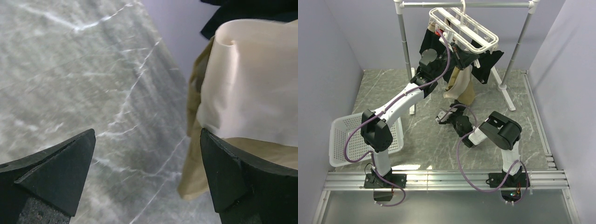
The lateral offset of the underwear at x=251, y=83 from the gripper fingertips is 7 cm right.
